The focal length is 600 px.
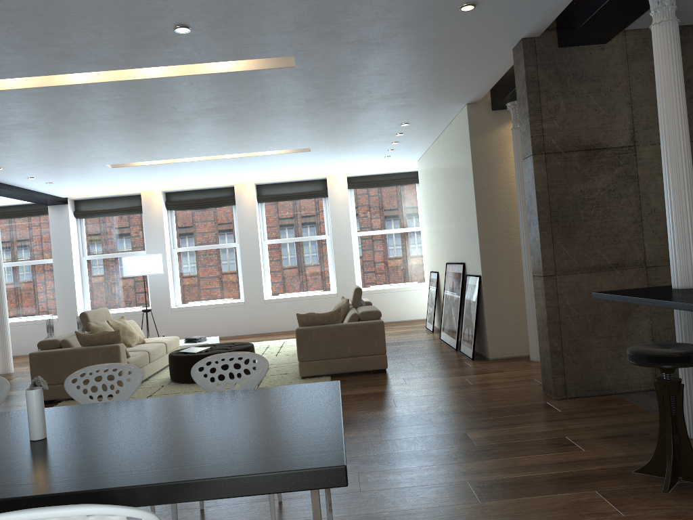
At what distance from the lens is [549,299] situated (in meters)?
4.95

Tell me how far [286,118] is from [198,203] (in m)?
5.69

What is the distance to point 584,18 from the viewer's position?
444cm

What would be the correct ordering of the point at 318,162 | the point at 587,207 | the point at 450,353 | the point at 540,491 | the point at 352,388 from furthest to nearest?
the point at 318,162, the point at 450,353, the point at 352,388, the point at 587,207, the point at 540,491

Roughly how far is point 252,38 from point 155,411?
9.80 feet

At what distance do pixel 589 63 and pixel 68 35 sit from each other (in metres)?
4.01

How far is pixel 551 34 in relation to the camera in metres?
4.96

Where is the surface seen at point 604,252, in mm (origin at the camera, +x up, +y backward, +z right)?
(64, -4960, 2128)

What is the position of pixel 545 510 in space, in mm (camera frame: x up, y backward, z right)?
(-1216, -2919, 966)

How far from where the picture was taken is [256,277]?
39.1 feet

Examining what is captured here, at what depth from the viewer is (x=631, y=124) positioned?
4.97 meters

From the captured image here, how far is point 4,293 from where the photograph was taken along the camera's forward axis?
31.1 ft

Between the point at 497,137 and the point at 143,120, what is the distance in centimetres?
399

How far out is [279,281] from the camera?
1225 centimetres

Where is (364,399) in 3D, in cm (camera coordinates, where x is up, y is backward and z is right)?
(-129, -555, 17)

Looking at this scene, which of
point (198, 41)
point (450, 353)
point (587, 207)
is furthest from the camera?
point (450, 353)

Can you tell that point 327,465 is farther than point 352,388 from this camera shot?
No

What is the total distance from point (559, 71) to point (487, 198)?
87.2 inches

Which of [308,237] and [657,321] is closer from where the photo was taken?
[657,321]

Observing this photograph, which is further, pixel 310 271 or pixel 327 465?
pixel 310 271

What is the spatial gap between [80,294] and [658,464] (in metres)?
11.3

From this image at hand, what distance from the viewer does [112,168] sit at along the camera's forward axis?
9.04 meters

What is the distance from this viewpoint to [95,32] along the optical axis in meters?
4.10
